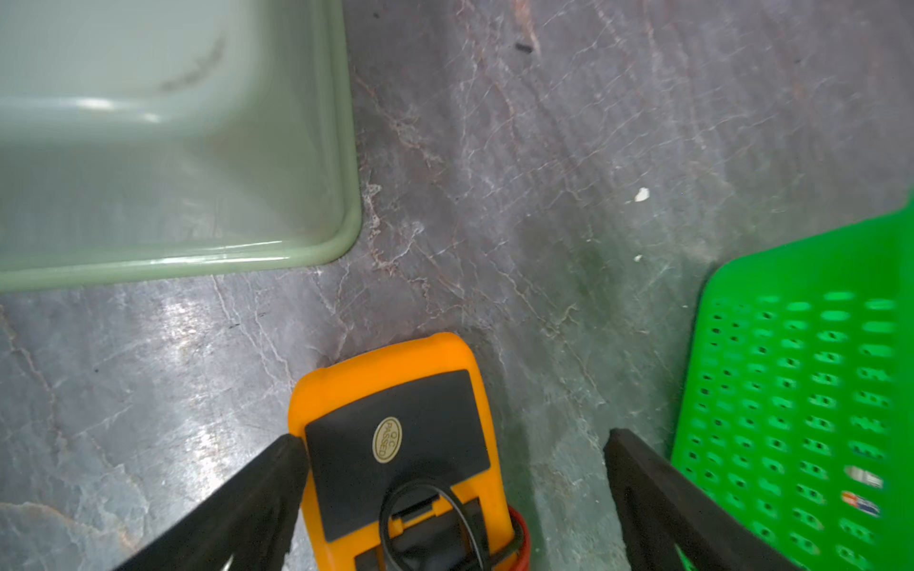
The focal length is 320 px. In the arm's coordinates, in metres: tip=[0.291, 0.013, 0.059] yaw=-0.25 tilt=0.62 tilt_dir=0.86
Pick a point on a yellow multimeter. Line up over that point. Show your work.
Yellow multimeter: at (395, 390)
Where the gripper would land: (445, 435)
Gap right in the image ≈ -0.017 m
Gap up in the image ≈ 0.014 m
Image right, in the arm's axes = (cos(yaw), sin(yaw)) = (cos(-0.25), sin(-0.25)) = (0.969, -0.247)
Image up, in the arm's axes = (-sin(yaw), cos(yaw)) = (0.247, 0.969)
Move = gap right × image right + gap up × image up = -0.017 × (0.969, -0.247) + 0.014 × (0.247, 0.969) = (-0.013, 0.018) m
New position = tip + move = (0.291, 0.013) + (-0.013, 0.018) = (0.278, 0.031) m
Distance to move = √((-0.013)² + 0.018²) = 0.022 m
Lined up before moving (within 0.02 m)? 0.022 ≥ 0.02, so no
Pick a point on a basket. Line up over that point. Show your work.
Basket: at (791, 376)
Where the gripper would land: (445, 435)
Gap right in the image ≈ 0.136 m
Gap up in the image ≈ 0.013 m
Image right, in the arm's axes = (cos(yaw), sin(yaw)) = (cos(-0.25), sin(-0.25)) = (0.969, -0.247)
Image up, in the arm's axes = (-sin(yaw), cos(yaw)) = (0.247, 0.969)
Move = gap right × image right + gap up × image up = 0.136 × (0.969, -0.247) + 0.013 × (0.247, 0.969) = (0.135, -0.021) m
New position = tip + move = (0.291, 0.013) + (0.135, -0.021) = (0.426, -0.008) m
Distance to move = √(0.135² + (-0.021)²) = 0.137 m
Lined up before moving (within 0.02 m)? 0.137 ≥ 0.02, so no
